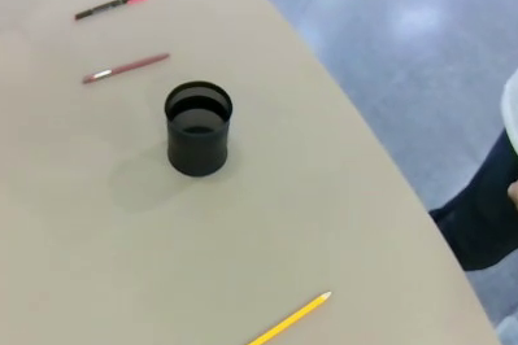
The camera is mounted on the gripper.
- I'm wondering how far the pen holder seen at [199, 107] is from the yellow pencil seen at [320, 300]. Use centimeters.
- approximately 29.0cm
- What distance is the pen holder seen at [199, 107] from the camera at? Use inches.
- approximately 23.7in
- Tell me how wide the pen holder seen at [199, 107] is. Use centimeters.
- approximately 7.1cm
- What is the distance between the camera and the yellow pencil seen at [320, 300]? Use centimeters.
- approximately 55.5cm
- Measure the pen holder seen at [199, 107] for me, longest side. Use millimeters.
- approximately 121mm
